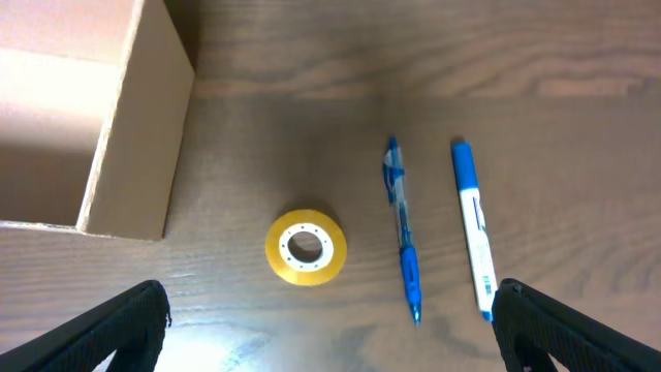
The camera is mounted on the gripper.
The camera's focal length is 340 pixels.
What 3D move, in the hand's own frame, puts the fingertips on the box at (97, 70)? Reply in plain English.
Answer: 176 millimetres to the left, 45 millimetres up and 192 millimetres forward, relative to the hand.
